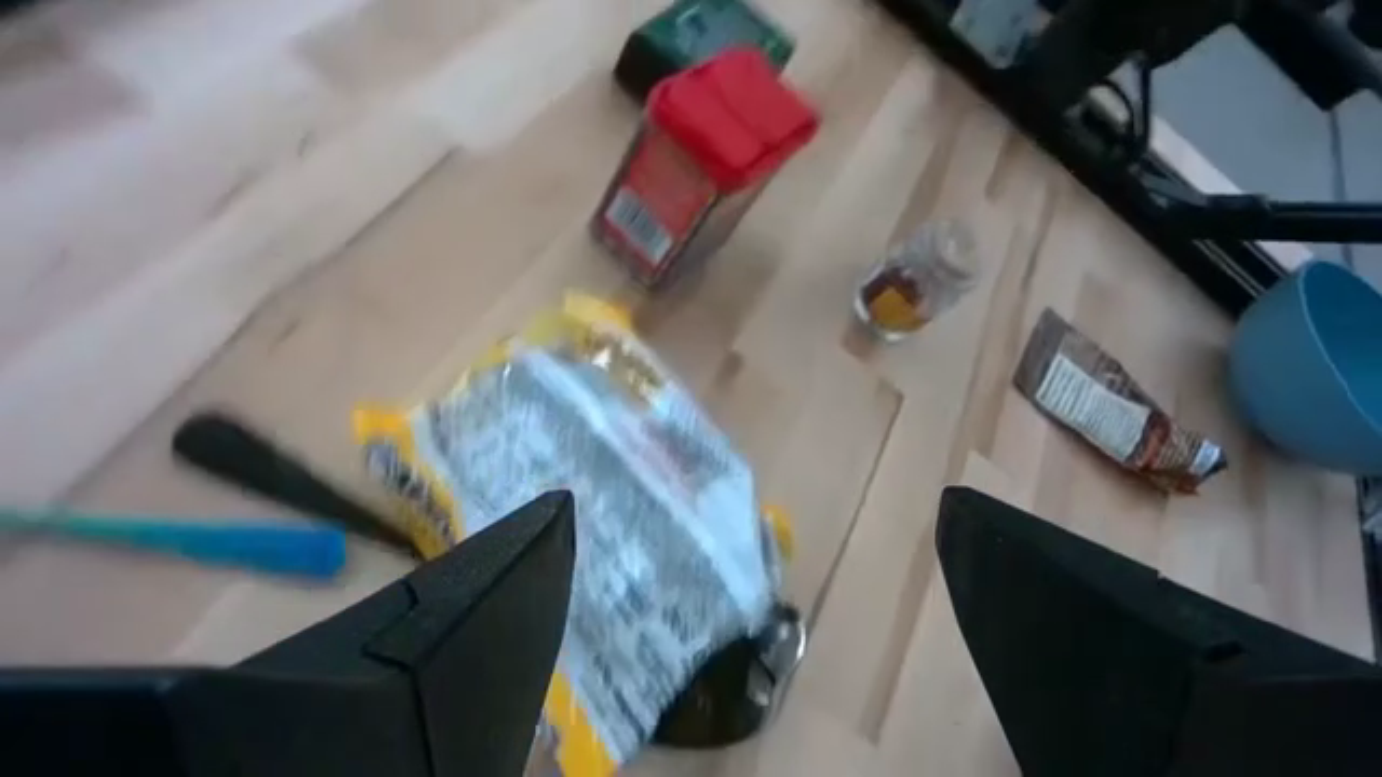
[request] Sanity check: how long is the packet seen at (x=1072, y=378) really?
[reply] Estimated 118 mm.
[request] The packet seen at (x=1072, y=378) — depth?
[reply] Maybe 402 mm.
